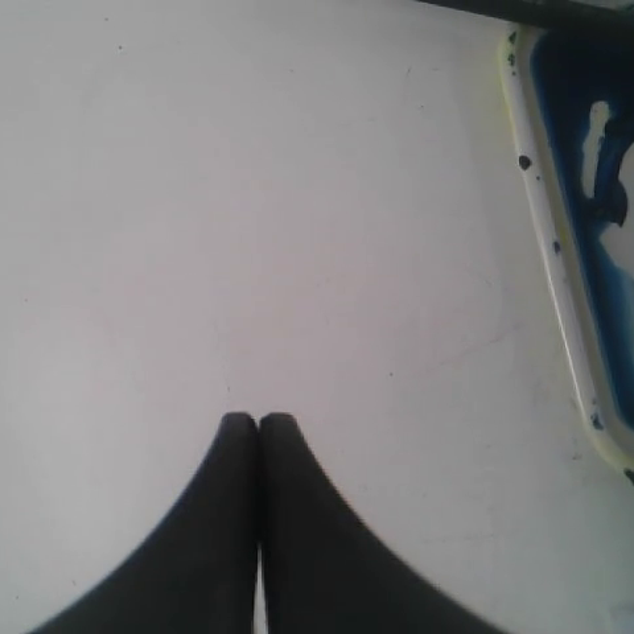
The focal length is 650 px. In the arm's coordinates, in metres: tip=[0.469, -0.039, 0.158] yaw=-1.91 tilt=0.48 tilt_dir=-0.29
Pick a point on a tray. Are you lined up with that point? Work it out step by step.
Tray: pixel (568, 332)
Where the gripper would land: (261, 408)
Error right in the image ≈ 0.116 m
Error up in the image ≈ 0.030 m
Image right, in the arm's axes = (cos(yaw), sin(yaw)) = (cos(-1.91), sin(-1.91)) = (-0.333, -0.943)
Image up, in the arm's axes = (-sin(yaw), cos(yaw)) = (0.943, -0.333)
Move = error right * image right + error up * image up = 0.116 * (-0.333, -0.943) + 0.030 * (0.943, -0.333) = (-0.010, -0.119) m
Goal = tip + move = (0.469, -0.039) + (-0.010, -0.119) = (0.459, -0.158) m
Length of the move = sqrt((-0.010)^2 + (-0.119)^2) = 0.119 m
Lined up (within 0.02 m)? 0.119 >= 0.02, so no
